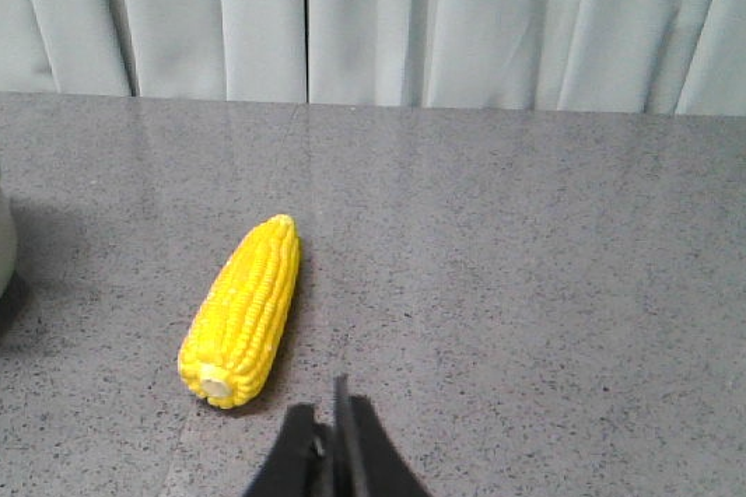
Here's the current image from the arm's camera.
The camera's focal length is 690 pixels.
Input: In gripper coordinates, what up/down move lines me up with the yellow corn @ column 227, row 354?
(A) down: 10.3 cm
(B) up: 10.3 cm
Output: A
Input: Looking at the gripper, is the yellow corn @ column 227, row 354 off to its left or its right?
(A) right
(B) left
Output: B
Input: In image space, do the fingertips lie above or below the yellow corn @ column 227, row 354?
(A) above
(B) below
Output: B
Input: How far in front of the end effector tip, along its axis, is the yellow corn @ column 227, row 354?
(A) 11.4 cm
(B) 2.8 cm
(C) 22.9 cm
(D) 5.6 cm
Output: C
